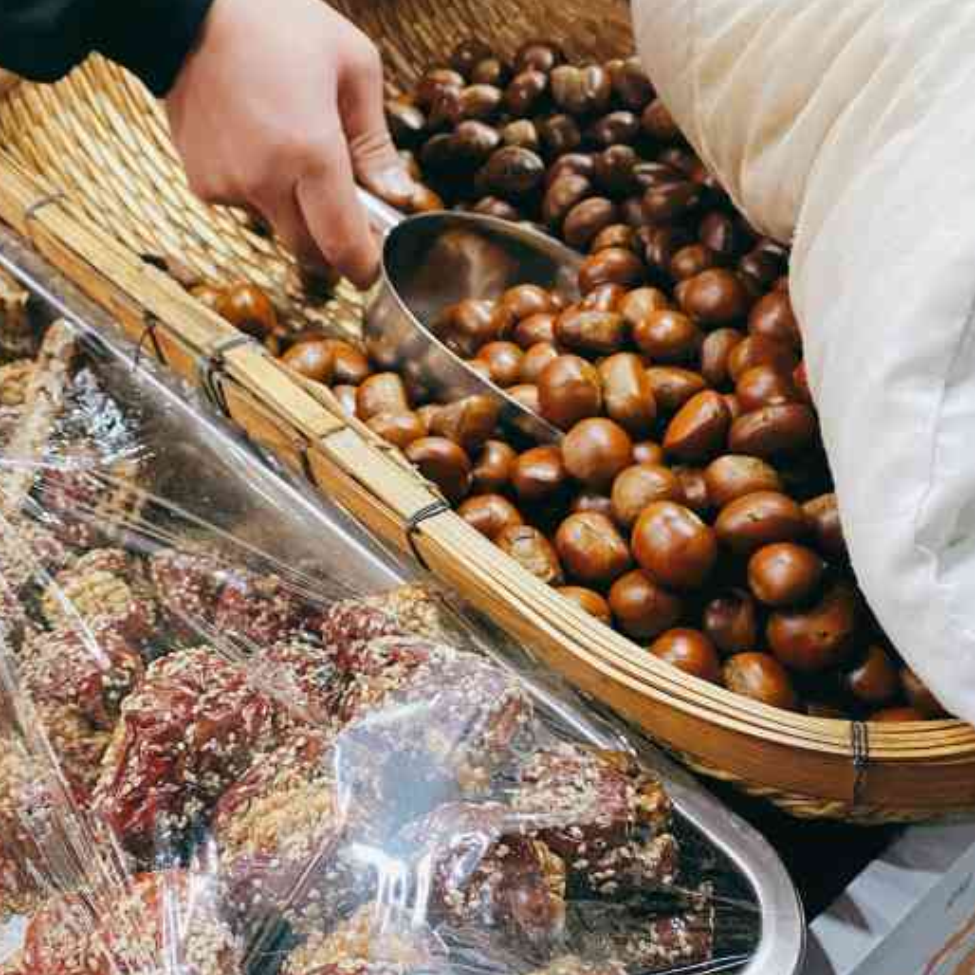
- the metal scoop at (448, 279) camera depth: 766 mm
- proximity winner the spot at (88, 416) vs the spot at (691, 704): the spot at (691, 704)
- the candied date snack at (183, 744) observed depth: 521 mm
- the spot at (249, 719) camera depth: 530 mm
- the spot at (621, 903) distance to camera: 510 mm
